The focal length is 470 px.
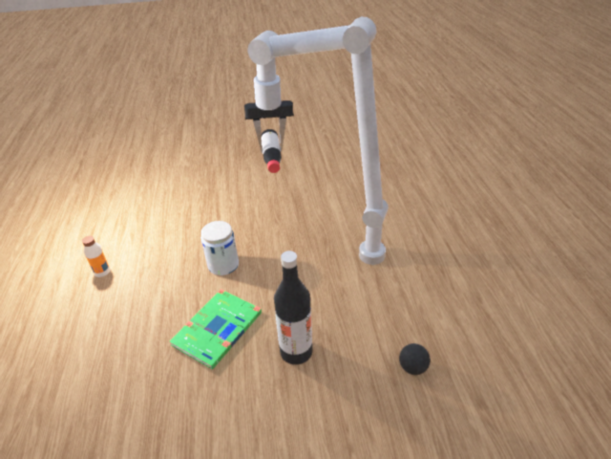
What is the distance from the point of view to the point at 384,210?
1.197m

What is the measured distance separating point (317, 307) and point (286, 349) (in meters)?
0.183

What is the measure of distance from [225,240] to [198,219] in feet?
0.977

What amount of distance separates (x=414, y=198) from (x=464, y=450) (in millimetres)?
809

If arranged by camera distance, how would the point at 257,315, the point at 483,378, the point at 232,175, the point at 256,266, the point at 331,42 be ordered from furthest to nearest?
1. the point at 232,175
2. the point at 256,266
3. the point at 257,315
4. the point at 483,378
5. the point at 331,42

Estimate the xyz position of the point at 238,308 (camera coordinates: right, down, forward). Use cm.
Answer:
(-16.8, 19.6, 116.9)

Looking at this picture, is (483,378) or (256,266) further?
(256,266)

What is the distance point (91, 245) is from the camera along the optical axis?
4.034 feet

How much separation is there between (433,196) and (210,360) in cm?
87.9

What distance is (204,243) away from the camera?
47.84 inches

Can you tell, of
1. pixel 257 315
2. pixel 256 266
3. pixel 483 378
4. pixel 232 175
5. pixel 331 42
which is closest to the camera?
pixel 331 42

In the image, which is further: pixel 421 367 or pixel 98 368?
pixel 98 368

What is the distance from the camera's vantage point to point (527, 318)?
3.718 feet

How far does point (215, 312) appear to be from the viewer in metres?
1.162

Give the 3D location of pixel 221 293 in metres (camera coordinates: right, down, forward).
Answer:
(-0.215, 0.164, 1.210)

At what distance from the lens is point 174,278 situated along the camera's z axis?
1277 millimetres

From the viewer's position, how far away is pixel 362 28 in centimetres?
90.8

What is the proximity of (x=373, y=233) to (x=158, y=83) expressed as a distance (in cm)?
156.3

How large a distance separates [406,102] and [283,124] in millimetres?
1059

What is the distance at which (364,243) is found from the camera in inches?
51.46

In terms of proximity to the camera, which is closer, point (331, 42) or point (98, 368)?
point (331, 42)

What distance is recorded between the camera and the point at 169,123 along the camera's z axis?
196.5 centimetres

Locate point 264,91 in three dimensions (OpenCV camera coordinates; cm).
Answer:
(-9.2, -31.2, 106.0)
